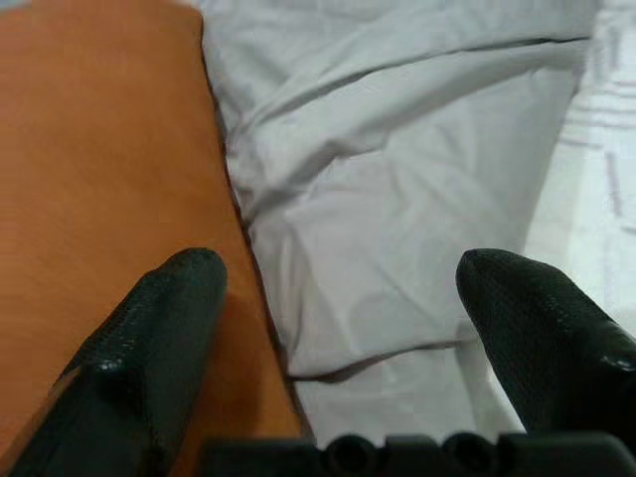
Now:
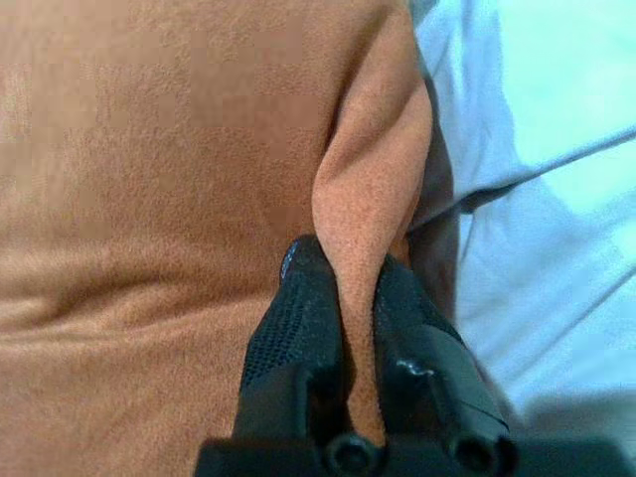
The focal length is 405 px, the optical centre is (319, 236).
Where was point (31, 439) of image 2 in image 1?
out of view
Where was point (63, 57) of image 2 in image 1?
out of view
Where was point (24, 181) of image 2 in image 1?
out of view
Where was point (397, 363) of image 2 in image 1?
on the gripper
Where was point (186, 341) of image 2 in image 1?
out of view
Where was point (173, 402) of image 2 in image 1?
out of view
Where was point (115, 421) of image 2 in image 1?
out of view
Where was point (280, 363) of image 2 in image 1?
on the gripper
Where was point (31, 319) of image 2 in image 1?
out of view
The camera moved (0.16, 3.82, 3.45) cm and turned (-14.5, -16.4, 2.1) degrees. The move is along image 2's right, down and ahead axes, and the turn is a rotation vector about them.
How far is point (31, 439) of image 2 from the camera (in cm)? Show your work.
Same point in image 1: out of view, so can't triangulate
Depth ~ 9.5 cm
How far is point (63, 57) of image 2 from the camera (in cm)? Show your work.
Same point in image 1: out of view, so can't triangulate
Depth ~ 9.7 cm
